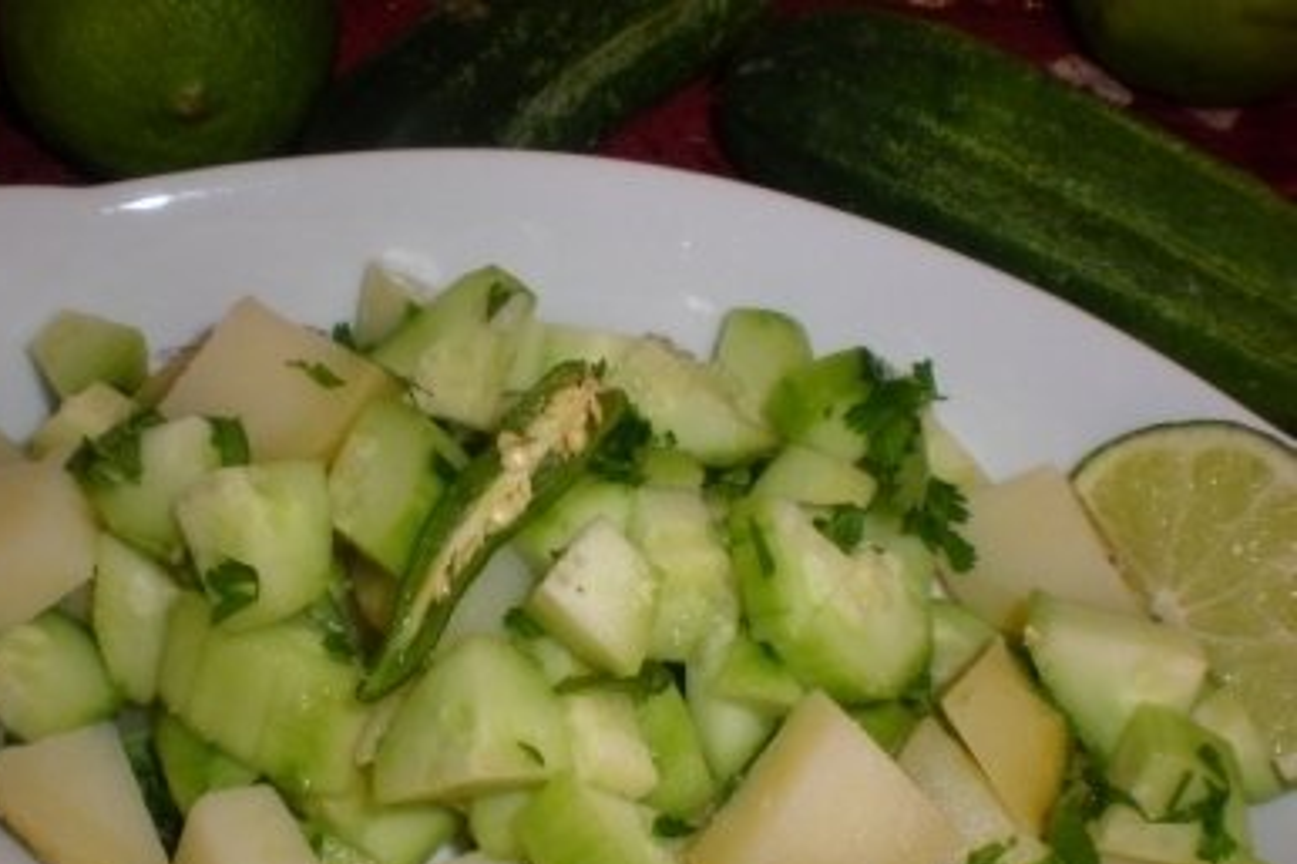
What's the minimum gripper opening that fits around the diced cucumber piece at (x=267, y=697)?
1: 3.9 centimetres
2: 2.4 centimetres
2
If I set the green chili pepper beside the diced cucumber piece at (x=267, y=697), which one is bigger?
1: the diced cucumber piece
2: the green chili pepper
2
distance from camera to the diced cucumber piece at (x=267, y=697)?
1: 11.3 centimetres
2: 21.9 centimetres
3: 82.9 centimetres
4: 42.6 centimetres
4
